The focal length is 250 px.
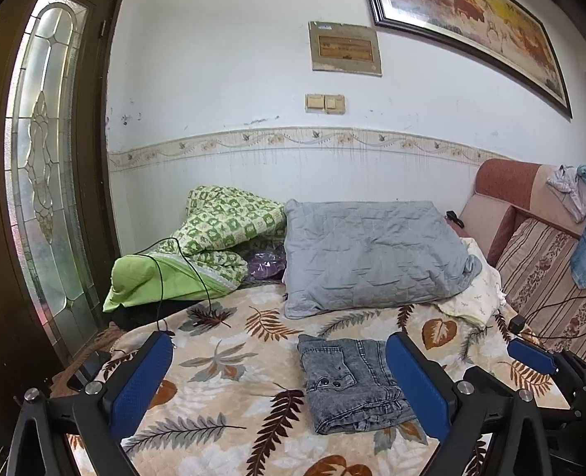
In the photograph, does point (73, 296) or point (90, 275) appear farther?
point (90, 275)

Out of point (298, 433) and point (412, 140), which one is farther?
point (412, 140)

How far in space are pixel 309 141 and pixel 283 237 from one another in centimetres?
44.8

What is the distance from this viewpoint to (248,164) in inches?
42.17

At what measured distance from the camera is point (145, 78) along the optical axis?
3.042 ft

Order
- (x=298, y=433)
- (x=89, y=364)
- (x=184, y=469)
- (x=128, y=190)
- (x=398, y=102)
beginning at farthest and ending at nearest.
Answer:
(x=128, y=190) → (x=398, y=102) → (x=89, y=364) → (x=298, y=433) → (x=184, y=469)

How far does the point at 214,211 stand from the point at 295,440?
0.730m

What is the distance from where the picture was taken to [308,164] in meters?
1.077

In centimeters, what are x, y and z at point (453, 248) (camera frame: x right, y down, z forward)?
(52.8, 2.2, 71.4)

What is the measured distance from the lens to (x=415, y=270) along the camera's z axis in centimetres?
69.3

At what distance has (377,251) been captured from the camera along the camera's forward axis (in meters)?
0.747

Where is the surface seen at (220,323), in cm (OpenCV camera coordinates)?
(-19.8, 23.4, 64.8)

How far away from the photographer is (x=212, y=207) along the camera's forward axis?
884mm

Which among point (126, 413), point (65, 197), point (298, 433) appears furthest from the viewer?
point (65, 197)

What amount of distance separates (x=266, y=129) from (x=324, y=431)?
1076mm

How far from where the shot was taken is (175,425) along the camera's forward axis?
314mm

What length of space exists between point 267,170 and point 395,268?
0.677m

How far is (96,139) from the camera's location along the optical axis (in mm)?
854

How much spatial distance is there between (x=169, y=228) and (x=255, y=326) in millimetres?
777

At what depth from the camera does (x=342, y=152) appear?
1.064 metres

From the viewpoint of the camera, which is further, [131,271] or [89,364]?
[131,271]

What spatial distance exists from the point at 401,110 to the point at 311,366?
1.131 m

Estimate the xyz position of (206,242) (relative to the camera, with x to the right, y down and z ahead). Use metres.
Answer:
(-0.260, 0.010, 0.736)
